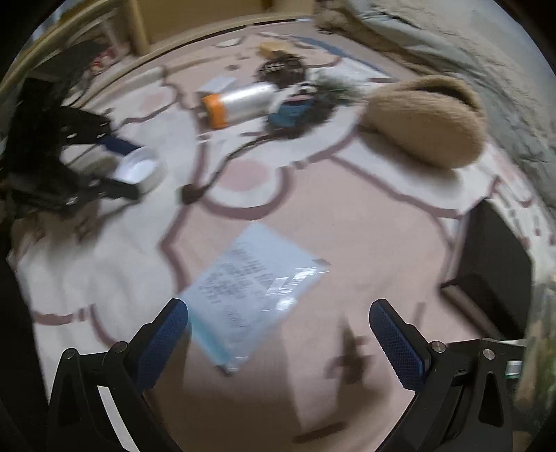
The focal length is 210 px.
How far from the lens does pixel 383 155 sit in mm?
202

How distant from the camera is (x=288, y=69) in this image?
241mm

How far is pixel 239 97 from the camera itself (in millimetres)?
203

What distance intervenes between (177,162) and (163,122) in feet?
0.31

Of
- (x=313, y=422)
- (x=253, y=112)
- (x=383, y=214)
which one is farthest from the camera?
(x=253, y=112)

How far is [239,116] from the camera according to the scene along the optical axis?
0.22 metres

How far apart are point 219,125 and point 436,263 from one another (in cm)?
26.5

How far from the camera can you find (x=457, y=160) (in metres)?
0.16

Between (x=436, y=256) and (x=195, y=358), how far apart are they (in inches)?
8.25

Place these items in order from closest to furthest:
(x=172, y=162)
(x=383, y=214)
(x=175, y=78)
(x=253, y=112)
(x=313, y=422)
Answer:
1. (x=313, y=422)
2. (x=383, y=214)
3. (x=172, y=162)
4. (x=253, y=112)
5. (x=175, y=78)

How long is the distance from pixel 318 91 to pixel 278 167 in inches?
5.09

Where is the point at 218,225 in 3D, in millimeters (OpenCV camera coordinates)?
(-50, -11, 166)

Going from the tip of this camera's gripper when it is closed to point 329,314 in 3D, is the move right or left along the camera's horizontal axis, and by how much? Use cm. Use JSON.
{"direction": "right", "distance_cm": 3.3}

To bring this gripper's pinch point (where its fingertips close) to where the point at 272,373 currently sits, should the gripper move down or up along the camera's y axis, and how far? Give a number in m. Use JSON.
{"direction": "down", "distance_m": 0.050}

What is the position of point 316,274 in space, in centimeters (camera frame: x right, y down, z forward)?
(2.6, 2.5, 15.0)

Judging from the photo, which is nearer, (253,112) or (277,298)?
(277,298)

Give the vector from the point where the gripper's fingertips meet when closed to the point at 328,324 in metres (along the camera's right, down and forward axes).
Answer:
(0.031, 0.021, 0.005)

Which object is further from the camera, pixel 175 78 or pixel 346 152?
pixel 175 78

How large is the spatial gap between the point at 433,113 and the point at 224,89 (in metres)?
0.24

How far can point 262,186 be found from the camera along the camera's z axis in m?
0.18

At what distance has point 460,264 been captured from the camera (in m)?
0.13

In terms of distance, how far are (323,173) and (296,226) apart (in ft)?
0.21

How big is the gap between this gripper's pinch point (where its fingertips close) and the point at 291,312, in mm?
16

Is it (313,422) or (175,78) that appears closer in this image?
(313,422)

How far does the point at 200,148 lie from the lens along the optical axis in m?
0.20

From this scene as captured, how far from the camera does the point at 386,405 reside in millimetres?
104

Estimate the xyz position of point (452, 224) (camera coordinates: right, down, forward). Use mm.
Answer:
(177, -16, 168)
